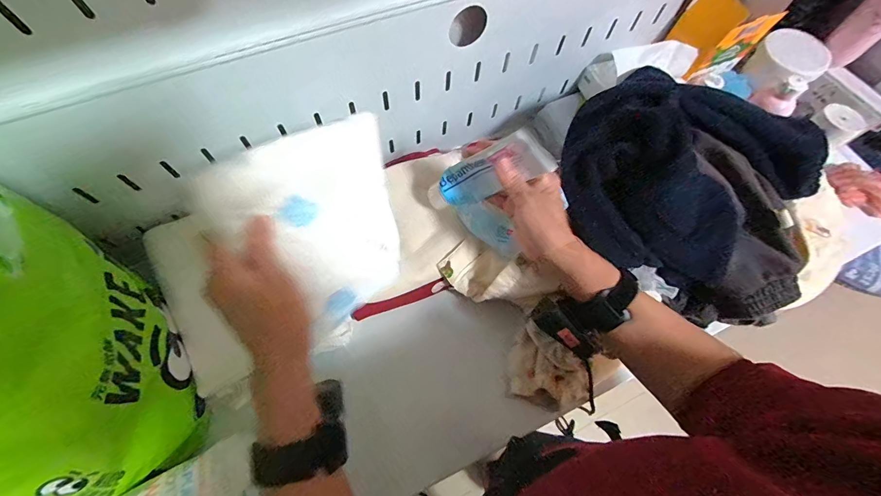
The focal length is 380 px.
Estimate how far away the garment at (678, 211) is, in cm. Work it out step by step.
Opposite edges: (561, 179), (804, 260)
Physical span: about 31.2 cm
Span in pixels = sqrt((804 - 561)^2 + (260 - 179)^2) = 256 px
Distance = focal length * physical span / span in pixels = 380 * 31.2 / 256 = 46.3 cm
